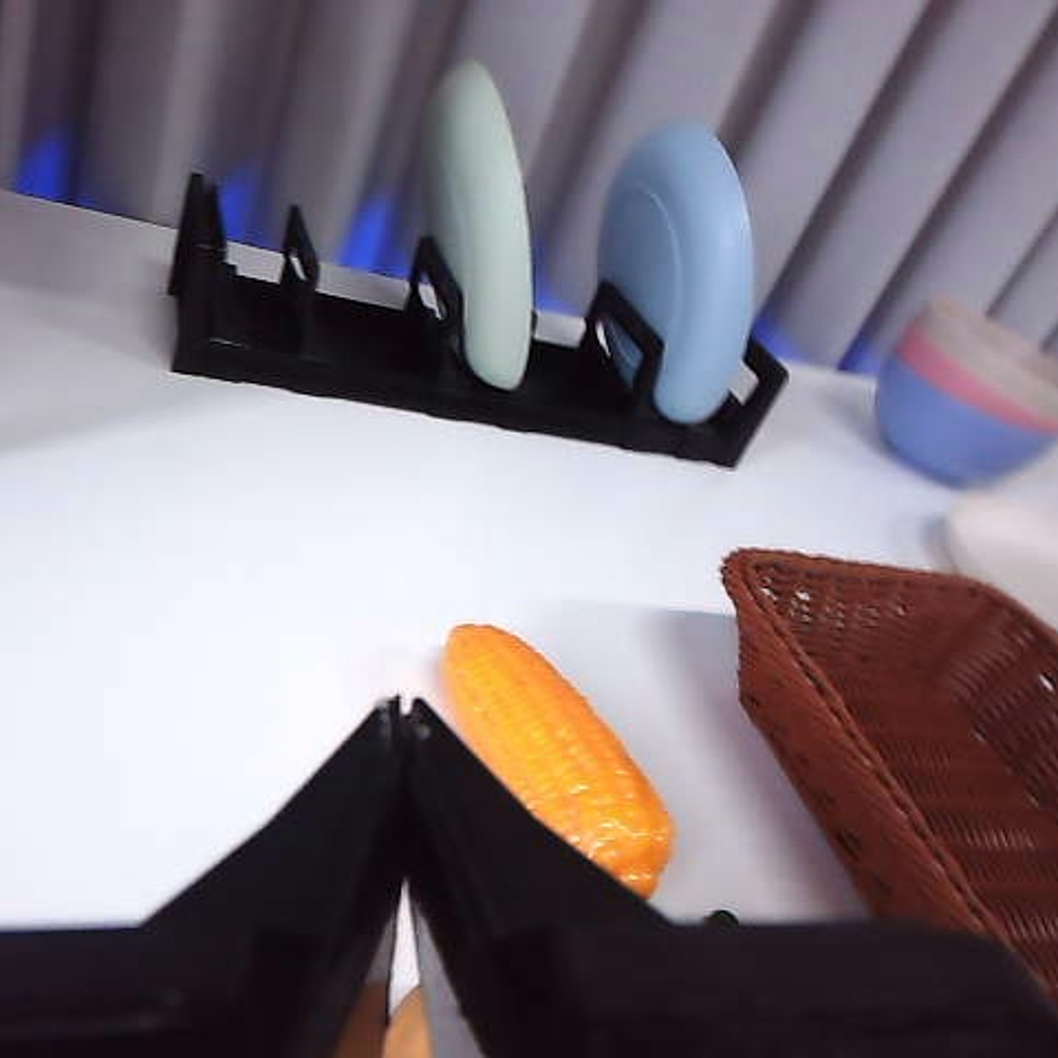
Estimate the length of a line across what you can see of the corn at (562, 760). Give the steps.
True size ~ 12.3 cm
Opposite edges: (448, 645), (664, 862)
Apparent size = sqrt((664 - 448)**2 + (862 - 645)**2) = 306 px
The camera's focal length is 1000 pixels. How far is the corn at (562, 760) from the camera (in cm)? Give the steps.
Distance = focal length * true size / apparent size = 1000 * 12.3 / 306 = 40.2 cm
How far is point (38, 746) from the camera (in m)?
0.354
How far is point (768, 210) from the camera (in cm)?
89.3
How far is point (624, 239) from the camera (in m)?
0.695
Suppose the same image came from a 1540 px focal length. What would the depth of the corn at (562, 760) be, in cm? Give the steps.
Distance = focal length * true size / apparent size = 1540 * 12.3 / 306 = 61.9 cm
